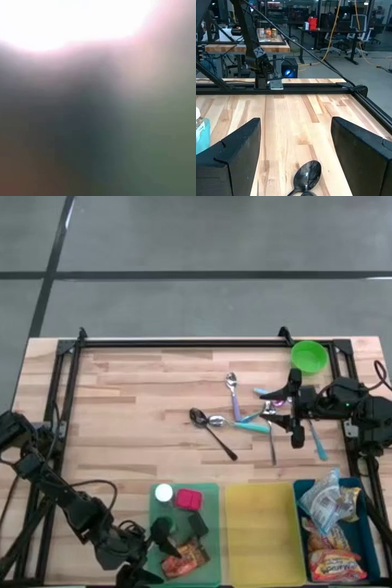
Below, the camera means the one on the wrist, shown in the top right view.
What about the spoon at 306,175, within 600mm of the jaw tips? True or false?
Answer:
true
